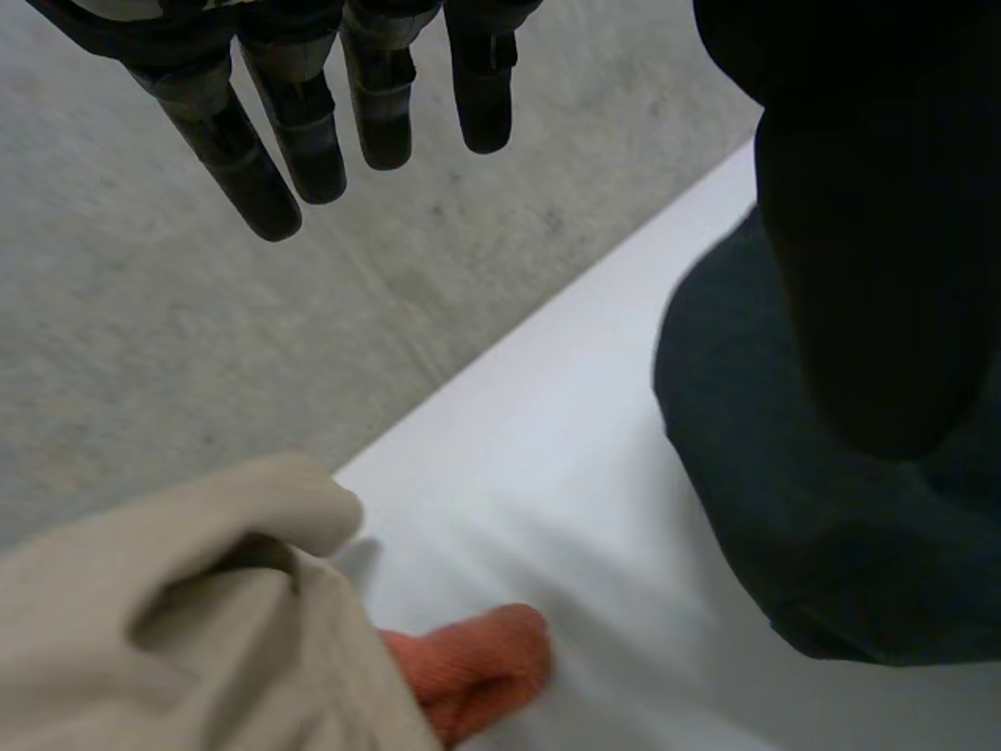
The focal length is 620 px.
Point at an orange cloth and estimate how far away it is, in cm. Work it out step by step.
Pixel: (477, 665)
Endpoints: (414, 690), (542, 618)
Apparent size = sqrt((542 - 414)**2 + (690 - 618)**2) = 147 px
Physical size ~ 5.7 cm
Depth = focal length * physical size / apparent size = 620 * 5.7 / 147 = 24.0 cm
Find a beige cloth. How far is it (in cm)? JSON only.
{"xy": [174, 628], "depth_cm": 21.0}
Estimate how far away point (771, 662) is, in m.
0.205
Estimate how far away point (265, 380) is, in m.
0.573
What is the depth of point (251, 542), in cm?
26.7
